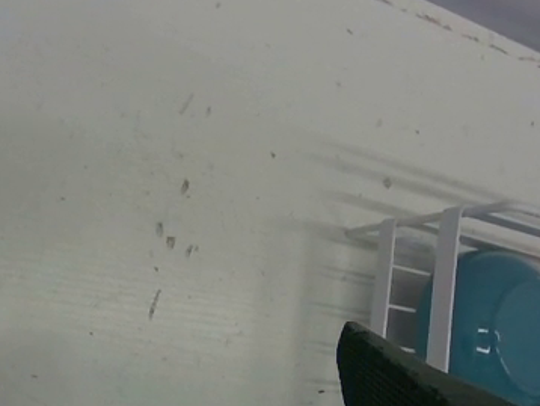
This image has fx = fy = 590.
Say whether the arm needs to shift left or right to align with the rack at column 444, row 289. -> Right.
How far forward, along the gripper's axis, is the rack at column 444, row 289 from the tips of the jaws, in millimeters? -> 124 millimeters.
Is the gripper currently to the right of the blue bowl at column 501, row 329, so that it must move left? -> No.
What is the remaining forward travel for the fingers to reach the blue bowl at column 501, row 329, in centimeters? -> 12.5 centimeters.
